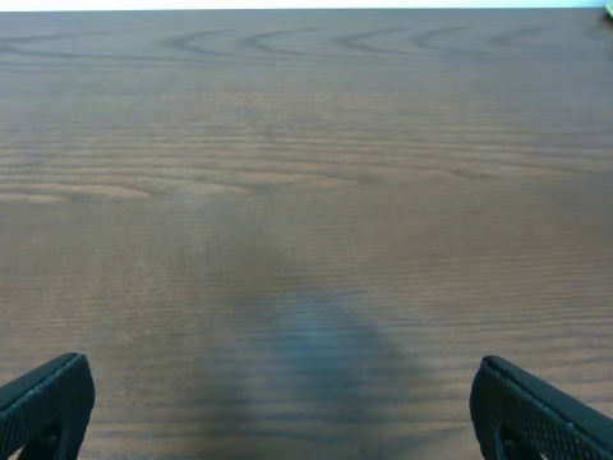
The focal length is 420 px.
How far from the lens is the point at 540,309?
26.8 cm

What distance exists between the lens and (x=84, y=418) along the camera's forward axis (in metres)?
0.09

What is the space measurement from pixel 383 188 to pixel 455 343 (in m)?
0.13

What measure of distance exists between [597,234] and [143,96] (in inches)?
15.76

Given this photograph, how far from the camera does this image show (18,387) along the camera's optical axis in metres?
0.07

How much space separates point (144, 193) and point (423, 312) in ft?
0.70

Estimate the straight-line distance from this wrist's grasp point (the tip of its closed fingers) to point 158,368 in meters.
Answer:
0.15

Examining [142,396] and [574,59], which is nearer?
[142,396]

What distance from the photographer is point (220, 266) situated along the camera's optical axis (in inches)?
10.52

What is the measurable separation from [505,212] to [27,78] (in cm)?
45.8

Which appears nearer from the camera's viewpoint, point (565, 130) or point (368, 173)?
point (368, 173)

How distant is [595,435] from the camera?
63 mm

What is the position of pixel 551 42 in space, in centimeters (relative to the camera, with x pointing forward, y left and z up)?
(54.1, -30.8, 23.7)

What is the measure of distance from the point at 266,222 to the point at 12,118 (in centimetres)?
25.9

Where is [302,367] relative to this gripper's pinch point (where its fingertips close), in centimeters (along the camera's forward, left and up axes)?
(13.2, -0.5, -4.1)

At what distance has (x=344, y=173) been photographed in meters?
0.34

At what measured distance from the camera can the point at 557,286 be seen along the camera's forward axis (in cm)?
28.0

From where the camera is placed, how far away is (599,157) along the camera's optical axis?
15.08 inches

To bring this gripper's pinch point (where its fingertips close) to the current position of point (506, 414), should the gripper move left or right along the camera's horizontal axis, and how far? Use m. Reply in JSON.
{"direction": "right", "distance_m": 0.047}

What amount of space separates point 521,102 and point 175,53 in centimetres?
37.1

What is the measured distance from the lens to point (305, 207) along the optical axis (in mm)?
309

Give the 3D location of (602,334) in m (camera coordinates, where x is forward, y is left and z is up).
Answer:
(0.260, -0.178, -0.063)

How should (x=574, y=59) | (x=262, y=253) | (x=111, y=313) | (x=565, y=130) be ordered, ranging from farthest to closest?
(x=574, y=59)
(x=565, y=130)
(x=262, y=253)
(x=111, y=313)

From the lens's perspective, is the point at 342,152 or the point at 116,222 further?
the point at 342,152

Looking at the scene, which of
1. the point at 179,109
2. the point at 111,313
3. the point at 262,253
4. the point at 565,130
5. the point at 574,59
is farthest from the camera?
the point at 574,59

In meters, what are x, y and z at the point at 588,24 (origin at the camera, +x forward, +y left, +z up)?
(0.589, -0.384, 0.280)

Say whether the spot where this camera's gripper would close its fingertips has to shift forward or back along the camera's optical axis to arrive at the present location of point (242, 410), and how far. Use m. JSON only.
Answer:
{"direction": "forward", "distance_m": 0.114}
